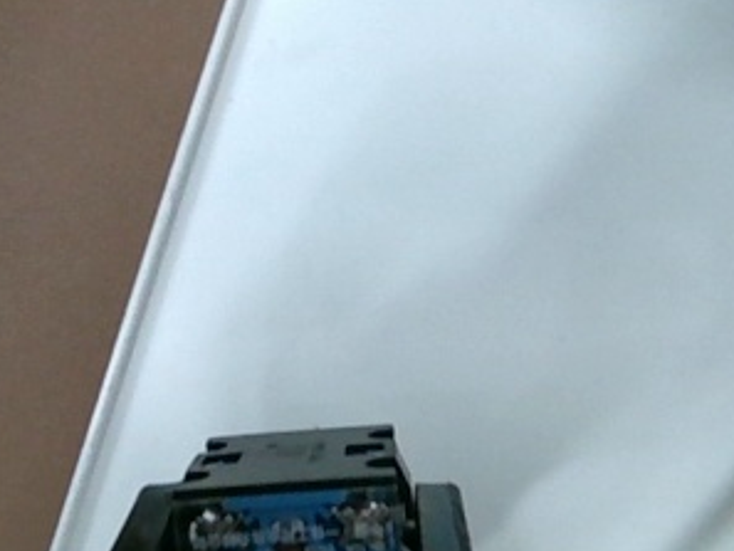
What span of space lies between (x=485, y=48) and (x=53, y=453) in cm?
17.3

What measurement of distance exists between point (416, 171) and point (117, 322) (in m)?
0.119

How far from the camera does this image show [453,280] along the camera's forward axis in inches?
7.44

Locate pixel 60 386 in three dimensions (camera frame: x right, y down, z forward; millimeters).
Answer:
(-86, 31, 270)

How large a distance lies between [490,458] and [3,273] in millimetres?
148

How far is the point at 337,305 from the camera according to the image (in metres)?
0.189

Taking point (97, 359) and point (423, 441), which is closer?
point (423, 441)

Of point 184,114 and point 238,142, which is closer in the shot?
point 238,142

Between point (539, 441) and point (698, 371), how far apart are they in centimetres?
3.4

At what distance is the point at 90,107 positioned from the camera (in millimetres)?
256

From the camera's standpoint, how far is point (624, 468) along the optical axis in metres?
0.195

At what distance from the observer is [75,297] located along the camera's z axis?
0.871ft

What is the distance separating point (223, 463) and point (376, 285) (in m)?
0.052

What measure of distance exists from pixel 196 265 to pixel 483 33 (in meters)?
0.070

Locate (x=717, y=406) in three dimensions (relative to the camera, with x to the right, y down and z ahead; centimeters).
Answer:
(6.9, 2.6, 19.2)

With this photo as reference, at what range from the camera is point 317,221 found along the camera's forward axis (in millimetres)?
185

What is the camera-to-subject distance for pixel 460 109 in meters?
0.183

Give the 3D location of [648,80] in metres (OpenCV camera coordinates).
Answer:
(0.054, -0.038, 0.182)

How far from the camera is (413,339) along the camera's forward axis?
0.191 m

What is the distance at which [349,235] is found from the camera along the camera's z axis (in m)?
0.187
